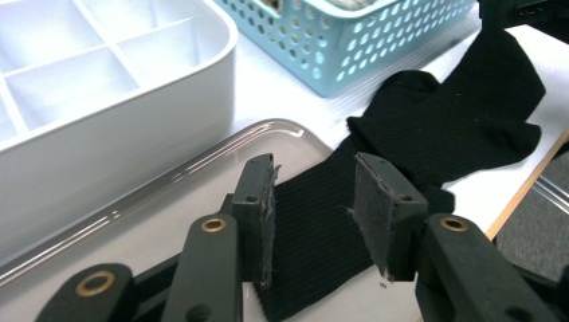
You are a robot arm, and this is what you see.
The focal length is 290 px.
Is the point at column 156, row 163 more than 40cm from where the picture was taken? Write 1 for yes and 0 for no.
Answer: 0
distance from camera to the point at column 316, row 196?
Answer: 19.2cm
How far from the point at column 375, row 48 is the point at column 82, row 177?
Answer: 23.6cm
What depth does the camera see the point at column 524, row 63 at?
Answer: 28.6cm
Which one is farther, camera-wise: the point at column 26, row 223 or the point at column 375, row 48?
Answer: the point at column 375, row 48
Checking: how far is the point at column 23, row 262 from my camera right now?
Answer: 15.9cm
